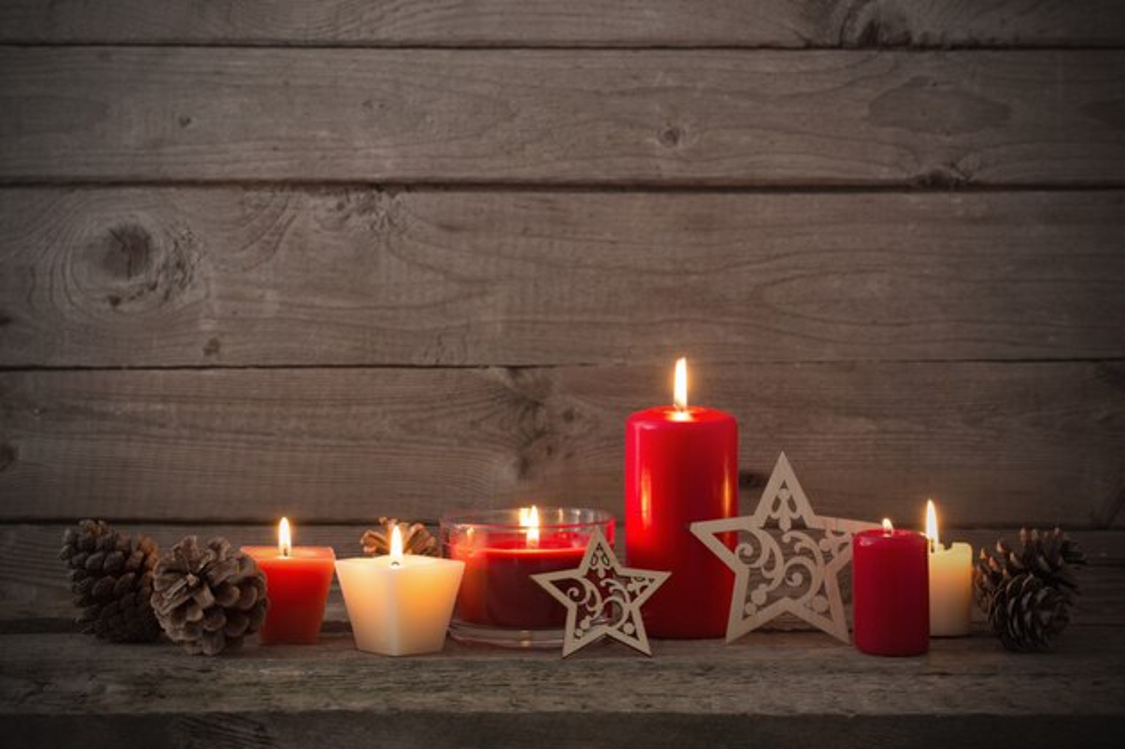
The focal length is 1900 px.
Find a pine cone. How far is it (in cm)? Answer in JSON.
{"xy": [112, 582], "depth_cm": 118.6}
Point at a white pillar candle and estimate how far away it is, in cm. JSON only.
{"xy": [947, 582], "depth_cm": 119.6}
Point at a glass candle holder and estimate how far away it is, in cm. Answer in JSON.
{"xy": [513, 570], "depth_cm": 116.7}
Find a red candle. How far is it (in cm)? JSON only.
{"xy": [680, 500], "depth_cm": 118.5}
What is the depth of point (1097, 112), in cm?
137.1
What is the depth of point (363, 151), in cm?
137.3
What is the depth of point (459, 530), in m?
1.195
